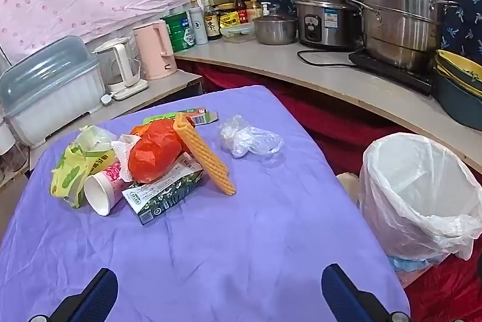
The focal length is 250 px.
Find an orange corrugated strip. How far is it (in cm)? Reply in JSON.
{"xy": [207, 158], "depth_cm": 33.2}
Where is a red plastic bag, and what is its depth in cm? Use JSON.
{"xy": [154, 156], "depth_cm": 31.9}
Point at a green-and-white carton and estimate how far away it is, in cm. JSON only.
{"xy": [166, 195], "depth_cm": 35.4}
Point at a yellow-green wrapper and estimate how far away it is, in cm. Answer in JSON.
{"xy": [74, 170], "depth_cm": 37.4}
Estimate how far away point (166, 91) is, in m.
0.815
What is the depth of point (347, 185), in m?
0.663
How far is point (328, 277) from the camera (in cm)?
9.9
